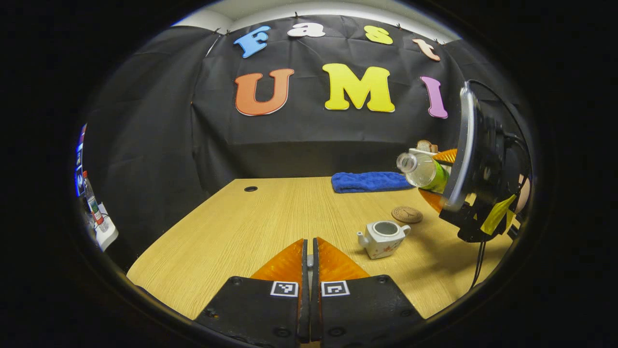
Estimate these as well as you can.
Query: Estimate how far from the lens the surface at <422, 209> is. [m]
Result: 0.352m
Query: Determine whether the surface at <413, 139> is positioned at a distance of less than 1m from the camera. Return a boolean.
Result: true
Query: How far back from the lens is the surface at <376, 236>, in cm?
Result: 20.7cm
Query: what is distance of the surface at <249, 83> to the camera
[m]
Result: 0.599m
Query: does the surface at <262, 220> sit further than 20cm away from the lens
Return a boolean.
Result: true
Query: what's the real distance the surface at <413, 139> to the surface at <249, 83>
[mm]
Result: 879mm
